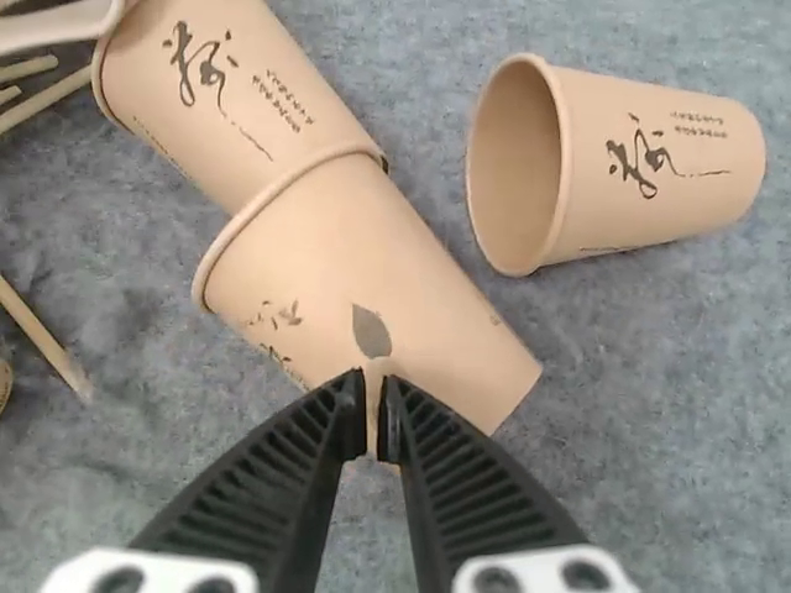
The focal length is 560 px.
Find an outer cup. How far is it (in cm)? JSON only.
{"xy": [588, 163], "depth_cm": 15.7}
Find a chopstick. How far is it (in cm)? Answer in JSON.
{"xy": [64, 370], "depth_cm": 19.0}
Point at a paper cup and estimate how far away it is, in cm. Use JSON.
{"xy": [328, 272], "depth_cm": 14.3}
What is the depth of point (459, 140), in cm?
24.2
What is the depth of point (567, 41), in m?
0.272
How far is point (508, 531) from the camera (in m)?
0.084
